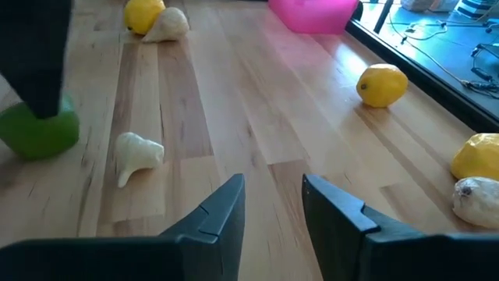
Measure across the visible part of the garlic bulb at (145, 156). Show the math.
True size ≈ 3.6 cm
Edges: (115, 160), (163, 155)
Size in pixels = sqrt((163 - 115)^2 + (160 - 155)^2) = 48 px
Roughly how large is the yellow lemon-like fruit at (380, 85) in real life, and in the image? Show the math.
True size ≈ 5.1 cm
Edges: (365, 70), (395, 100)
Size in pixels = sqrt((395 - 365)^2 + (100 - 70)^2) = 42 px
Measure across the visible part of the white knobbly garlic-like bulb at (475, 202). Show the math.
True size ≈ 3.7 cm
Edges: (475, 177), (475, 224)
Size in pixels = 224 - 177 = 47 px
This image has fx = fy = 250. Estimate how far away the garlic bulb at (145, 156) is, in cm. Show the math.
Depth = focal length * true size / size in pixels = 250 * 3.6 / 48 = 18.8 cm
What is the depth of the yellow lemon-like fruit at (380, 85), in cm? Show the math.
Depth = focal length * true size / size in pixels = 250 * 5.1 / 42 = 30.4 cm
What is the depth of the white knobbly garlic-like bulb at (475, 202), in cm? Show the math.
Depth = focal length * true size / size in pixels = 250 * 3.7 / 47 = 19.7 cm
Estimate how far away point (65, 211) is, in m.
0.171
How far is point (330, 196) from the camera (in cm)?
8.1
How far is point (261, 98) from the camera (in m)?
0.299
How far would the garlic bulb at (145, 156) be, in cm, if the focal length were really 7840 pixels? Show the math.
Depth = focal length * true size / size in pixels = 7840 * 3.6 / 48 = 588.0 cm
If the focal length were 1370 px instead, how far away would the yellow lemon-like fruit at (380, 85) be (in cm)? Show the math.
Depth = focal length * true size / size in pixels = 1370 * 5.1 / 42 = 166.4 cm
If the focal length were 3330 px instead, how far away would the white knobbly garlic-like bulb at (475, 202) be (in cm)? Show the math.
Depth = focal length * true size / size in pixels = 3330 * 3.7 / 47 = 262.1 cm
